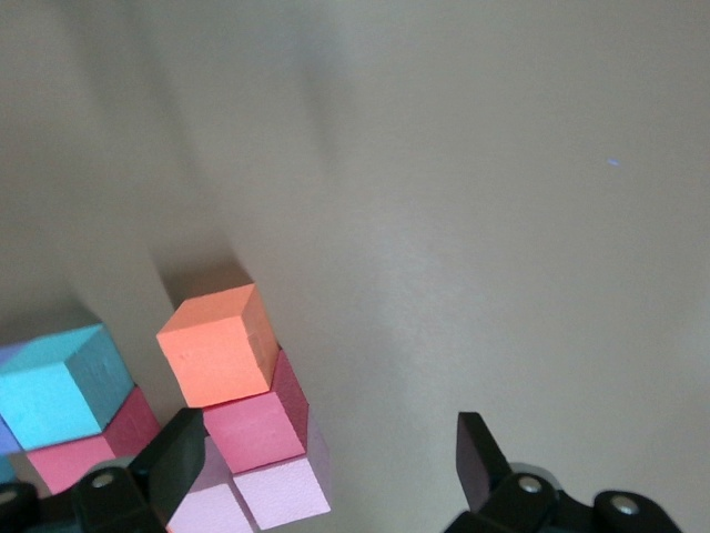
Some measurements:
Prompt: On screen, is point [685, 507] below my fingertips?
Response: yes

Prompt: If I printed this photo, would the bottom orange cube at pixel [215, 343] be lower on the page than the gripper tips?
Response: no

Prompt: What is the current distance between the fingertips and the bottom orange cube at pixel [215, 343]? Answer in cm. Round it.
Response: 15 cm

